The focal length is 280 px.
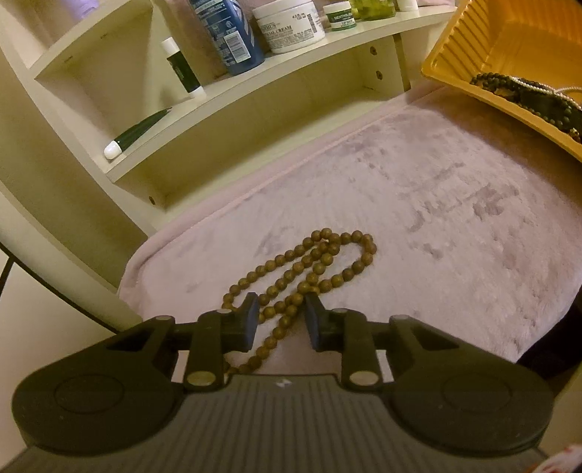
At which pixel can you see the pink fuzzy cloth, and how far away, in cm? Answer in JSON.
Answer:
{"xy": [421, 204], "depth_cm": 18.1}

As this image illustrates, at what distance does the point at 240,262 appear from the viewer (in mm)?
208

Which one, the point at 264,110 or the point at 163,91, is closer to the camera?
the point at 163,91

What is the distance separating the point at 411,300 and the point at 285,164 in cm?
17.8

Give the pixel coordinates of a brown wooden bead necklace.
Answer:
(309, 267)

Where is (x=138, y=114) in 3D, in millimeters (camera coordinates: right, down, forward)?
(-175, -141, 264)

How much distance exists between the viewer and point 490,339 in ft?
0.361

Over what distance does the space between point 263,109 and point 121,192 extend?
19.9cm

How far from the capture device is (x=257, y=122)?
33.0 centimetres

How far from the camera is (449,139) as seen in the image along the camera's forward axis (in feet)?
0.696

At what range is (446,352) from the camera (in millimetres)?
65

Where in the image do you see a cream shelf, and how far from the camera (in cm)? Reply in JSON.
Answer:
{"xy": [224, 119], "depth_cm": 31.4}

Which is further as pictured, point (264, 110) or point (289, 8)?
point (264, 110)

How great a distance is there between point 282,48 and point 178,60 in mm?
104

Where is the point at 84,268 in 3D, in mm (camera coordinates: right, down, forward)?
(-287, 46, 306)

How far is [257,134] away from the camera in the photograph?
338 millimetres

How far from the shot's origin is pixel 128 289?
0.252 m

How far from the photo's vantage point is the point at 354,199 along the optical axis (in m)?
0.208

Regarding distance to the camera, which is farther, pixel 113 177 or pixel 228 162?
pixel 228 162

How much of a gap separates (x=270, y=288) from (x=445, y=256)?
0.112 m
